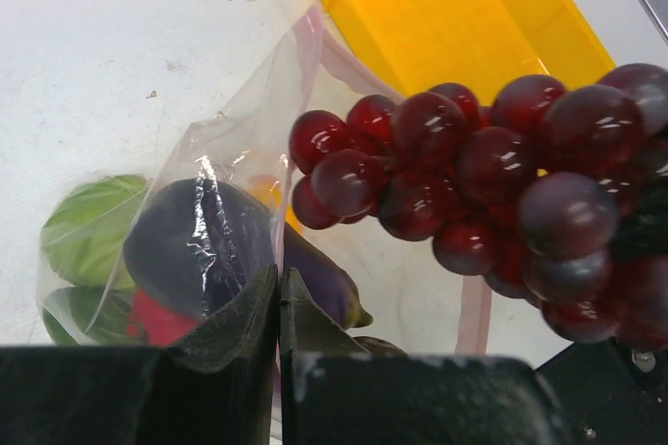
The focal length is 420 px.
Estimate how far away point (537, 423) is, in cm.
2.9
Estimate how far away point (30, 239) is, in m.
0.361
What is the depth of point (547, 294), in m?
0.106
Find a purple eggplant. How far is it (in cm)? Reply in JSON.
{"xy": [199, 240], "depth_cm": 18.1}
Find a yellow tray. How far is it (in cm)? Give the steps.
Position in the image: (472, 38)
Opposite edges: (350, 47), (602, 47)
Size in the image = 602 - 350 = 252 px
Actual size ≈ 27.7 cm
Distance from the camera = focal length * actual size / size in the image = 420 * 27.7 / 252 = 46.2 cm
